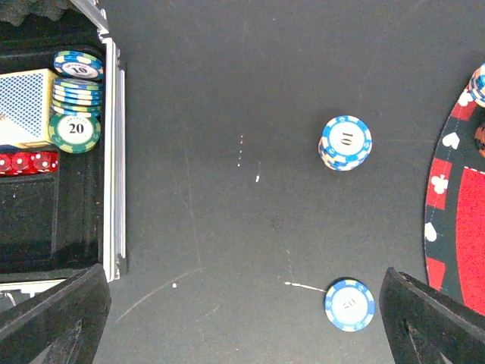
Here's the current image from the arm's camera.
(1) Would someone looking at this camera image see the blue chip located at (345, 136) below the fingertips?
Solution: no
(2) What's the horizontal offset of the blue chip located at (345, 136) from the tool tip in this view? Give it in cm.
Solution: right: 8.1 cm
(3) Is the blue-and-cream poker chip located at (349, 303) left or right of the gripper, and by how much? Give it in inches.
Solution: right: 3.3 in
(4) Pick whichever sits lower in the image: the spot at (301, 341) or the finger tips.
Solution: the spot at (301, 341)
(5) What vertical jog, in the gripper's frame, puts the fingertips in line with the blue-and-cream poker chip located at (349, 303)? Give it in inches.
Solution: down: 4.7 in
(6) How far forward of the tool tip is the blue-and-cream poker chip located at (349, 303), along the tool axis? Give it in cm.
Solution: approx. 10.2 cm
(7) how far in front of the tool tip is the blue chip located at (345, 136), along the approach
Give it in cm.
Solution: approx. 16.5 cm
